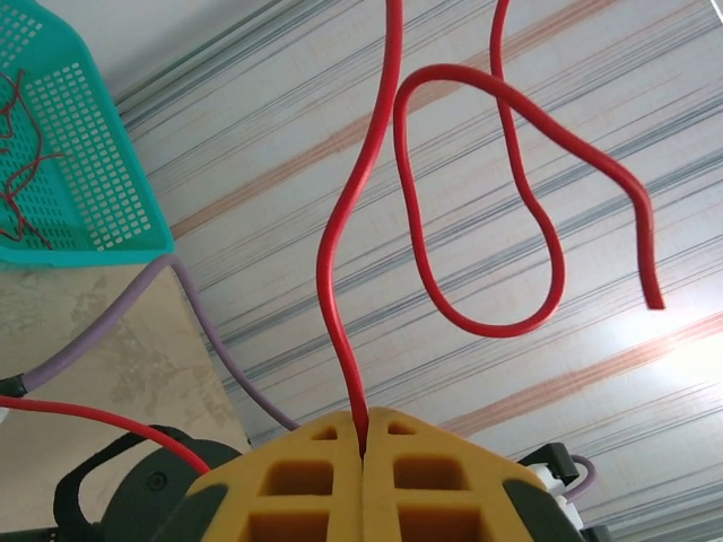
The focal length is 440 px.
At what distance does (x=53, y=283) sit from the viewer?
20.05 inches

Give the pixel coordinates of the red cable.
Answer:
(325, 271)

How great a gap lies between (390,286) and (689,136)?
0.506 metres

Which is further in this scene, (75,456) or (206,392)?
(206,392)

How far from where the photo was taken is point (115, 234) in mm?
579

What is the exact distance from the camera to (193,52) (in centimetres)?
77.0

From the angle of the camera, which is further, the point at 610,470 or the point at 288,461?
the point at 610,470

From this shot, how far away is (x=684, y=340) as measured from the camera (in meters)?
0.664

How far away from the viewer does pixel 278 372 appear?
0.787 metres

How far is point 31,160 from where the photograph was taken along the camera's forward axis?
55.6 centimetres

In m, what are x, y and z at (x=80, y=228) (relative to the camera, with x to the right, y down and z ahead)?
(-0.365, -0.052, 0.576)

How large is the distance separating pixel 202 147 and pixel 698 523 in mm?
1021

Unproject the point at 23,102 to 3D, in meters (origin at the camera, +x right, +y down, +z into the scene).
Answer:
(-0.445, -0.221, 0.580)

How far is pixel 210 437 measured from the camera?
0.645 meters

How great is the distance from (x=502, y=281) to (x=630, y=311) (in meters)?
0.198

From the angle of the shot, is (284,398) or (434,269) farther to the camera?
(284,398)

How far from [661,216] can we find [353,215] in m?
0.479

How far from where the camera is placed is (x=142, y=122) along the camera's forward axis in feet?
2.689
